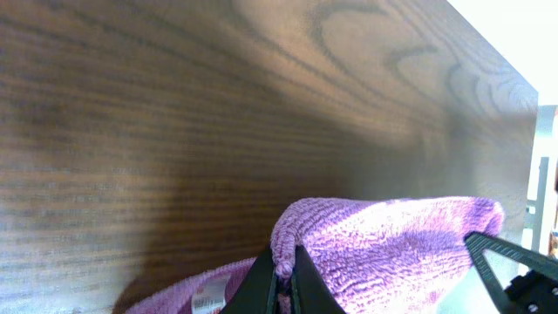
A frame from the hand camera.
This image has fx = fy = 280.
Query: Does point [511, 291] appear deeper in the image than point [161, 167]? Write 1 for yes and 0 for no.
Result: 1
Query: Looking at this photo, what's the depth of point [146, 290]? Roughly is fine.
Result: About 15cm.
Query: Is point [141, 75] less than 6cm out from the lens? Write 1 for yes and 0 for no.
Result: 0
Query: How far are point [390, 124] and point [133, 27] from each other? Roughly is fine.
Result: About 23cm.
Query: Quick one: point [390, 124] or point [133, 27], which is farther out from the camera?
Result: Point [390, 124].
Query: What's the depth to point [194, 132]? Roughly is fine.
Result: About 15cm.
